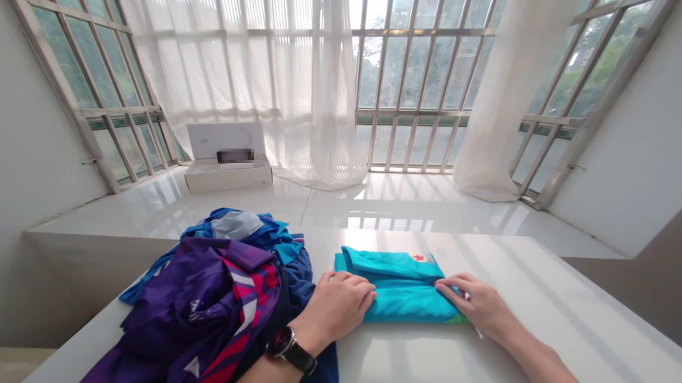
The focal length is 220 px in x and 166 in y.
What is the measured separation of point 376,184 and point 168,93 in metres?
1.232

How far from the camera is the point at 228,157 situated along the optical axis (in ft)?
3.840

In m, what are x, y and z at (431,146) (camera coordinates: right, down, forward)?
(0.488, -0.327, 1.193)

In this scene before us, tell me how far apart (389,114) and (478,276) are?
0.898 meters

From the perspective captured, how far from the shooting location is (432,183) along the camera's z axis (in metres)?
1.245

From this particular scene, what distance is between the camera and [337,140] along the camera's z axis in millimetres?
1060

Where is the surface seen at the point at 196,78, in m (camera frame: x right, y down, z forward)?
(-0.676, -0.696, 0.911)

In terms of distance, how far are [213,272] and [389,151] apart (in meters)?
1.047

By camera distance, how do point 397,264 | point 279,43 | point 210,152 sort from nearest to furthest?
point 397,264
point 279,43
point 210,152

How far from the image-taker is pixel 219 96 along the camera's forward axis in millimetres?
980

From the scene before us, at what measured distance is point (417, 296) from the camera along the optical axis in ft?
1.425

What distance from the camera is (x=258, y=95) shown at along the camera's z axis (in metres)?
0.976

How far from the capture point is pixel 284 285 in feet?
1.315

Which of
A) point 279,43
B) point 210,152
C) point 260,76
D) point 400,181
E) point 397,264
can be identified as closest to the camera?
point 397,264

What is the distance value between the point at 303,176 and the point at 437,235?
70.3 centimetres

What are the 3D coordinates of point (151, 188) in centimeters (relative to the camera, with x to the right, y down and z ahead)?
(-104.6, -1.9, 117.4)

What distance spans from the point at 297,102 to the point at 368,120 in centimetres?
36.6

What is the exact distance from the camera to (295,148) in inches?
42.59

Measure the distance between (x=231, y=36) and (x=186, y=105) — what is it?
473 mm

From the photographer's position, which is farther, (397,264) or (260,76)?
(260,76)

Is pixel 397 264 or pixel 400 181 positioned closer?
pixel 397 264

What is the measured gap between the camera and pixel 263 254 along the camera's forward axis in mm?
377

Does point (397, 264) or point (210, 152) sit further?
point (210, 152)
